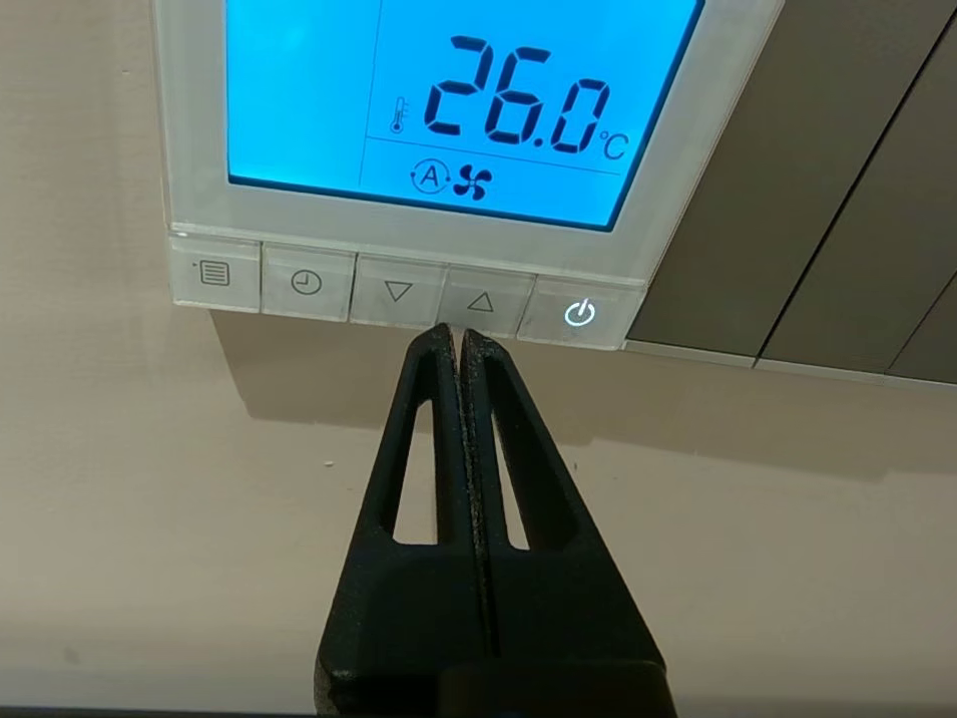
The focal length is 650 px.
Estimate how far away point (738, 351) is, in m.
0.13
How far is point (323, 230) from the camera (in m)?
0.11
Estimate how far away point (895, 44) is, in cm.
9.8
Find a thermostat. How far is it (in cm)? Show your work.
Pixel: (440, 151)
Opposite edges: (165, 174), (699, 174)
Size in pixels = 699 - 165 = 534 px
True size ≈ 8.6 cm
Depth = focal length · true size / size in pixels = 650 · 8.6 / 534 = 10.5 cm
